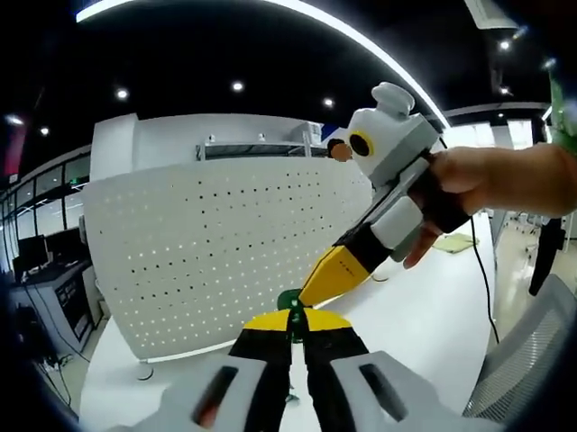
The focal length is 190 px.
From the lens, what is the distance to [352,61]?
2.03m

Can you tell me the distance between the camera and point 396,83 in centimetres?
247.5

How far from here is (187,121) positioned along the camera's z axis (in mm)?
2264

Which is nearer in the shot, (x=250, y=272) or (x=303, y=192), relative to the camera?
(x=250, y=272)

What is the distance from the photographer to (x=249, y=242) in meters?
0.35

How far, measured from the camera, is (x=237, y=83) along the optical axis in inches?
81.59

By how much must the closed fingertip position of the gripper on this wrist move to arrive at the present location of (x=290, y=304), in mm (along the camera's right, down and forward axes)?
(1, 6, -6)

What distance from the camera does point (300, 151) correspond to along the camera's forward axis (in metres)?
3.08

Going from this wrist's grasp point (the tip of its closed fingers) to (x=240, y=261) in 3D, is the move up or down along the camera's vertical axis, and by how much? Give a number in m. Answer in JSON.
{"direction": "down", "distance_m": 0.027}

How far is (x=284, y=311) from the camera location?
100mm

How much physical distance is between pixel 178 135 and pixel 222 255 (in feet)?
9.11

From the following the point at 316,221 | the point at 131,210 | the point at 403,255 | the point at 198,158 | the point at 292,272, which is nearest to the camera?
the point at 403,255

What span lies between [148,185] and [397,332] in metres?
0.54

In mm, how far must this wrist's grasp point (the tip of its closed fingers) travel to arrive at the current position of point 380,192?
125

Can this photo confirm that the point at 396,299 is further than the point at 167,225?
Yes

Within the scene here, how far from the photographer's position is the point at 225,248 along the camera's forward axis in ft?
1.08

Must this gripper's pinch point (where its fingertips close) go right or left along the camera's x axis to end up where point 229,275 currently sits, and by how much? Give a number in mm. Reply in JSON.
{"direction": "left", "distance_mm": 117}

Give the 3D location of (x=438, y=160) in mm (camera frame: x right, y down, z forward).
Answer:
(119, -49, 117)

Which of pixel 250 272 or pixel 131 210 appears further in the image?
pixel 250 272

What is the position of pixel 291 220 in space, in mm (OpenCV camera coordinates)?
(-4, 1, 400)

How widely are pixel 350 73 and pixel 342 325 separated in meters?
3.47

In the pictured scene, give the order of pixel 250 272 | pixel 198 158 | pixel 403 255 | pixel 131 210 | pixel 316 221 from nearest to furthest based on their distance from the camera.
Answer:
pixel 403 255 < pixel 131 210 < pixel 250 272 < pixel 316 221 < pixel 198 158

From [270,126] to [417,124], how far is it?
334.7 cm

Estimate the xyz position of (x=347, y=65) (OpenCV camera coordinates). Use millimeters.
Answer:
(837, -2409, 2133)

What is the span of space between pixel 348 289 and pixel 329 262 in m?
0.02

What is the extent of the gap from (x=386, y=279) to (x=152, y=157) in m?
2.93

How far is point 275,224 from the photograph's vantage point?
1.247 feet
